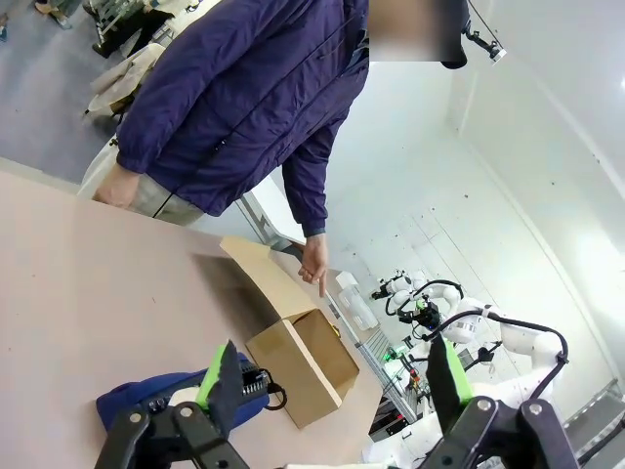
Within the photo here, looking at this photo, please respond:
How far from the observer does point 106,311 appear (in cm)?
36.3

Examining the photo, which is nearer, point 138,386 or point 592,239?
point 138,386

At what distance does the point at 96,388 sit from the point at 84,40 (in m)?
3.58

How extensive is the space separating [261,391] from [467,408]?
1.084ft

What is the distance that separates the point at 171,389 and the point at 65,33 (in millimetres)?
3430

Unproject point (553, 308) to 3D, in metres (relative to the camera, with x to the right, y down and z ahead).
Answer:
(2.480, 0.702, 3.020)

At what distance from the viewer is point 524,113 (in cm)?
220.3

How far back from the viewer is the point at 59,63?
1.89m

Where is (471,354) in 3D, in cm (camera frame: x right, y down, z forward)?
(118.3, 85.0, 237.2)

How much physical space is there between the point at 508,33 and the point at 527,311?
2618 mm

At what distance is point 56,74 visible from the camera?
1.79 metres

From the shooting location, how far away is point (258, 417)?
488mm

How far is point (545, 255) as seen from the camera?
309.3 centimetres

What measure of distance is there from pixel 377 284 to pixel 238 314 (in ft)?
9.80

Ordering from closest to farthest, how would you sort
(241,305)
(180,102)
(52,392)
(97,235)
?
1. (52,392)
2. (97,235)
3. (180,102)
4. (241,305)

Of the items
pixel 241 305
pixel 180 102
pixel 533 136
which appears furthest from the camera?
pixel 533 136

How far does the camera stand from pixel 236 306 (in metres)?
0.67

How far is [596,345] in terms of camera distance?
2830 mm

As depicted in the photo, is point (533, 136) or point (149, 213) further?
point (533, 136)

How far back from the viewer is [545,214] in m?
2.85

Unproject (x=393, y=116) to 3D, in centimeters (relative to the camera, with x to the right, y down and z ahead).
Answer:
(70.2, -107.4, 291.5)

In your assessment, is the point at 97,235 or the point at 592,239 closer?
the point at 97,235

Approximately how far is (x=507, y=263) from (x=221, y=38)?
347.2 cm
